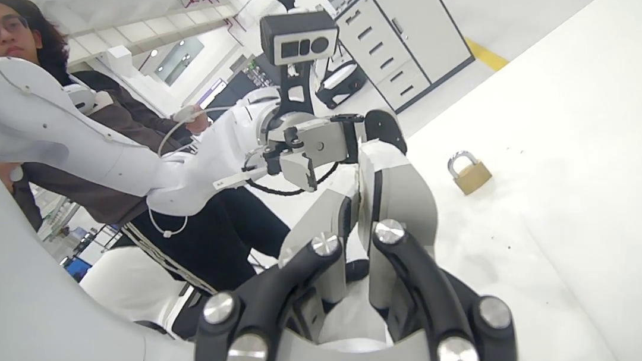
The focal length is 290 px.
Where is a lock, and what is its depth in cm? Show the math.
Pixel: (471, 173)
Edge pixels: (454, 181), (479, 160)
Size in pixels = √((479 − 454)² + (181 − 160)²) = 33 px
Physical size ≈ 4.1 cm
Distance = focal length × physical size / size in pixels = 290 × 4.1 / 33 = 36.0 cm
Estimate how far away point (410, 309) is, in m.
0.076
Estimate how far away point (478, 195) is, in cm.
37.6
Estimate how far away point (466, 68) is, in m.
1.969
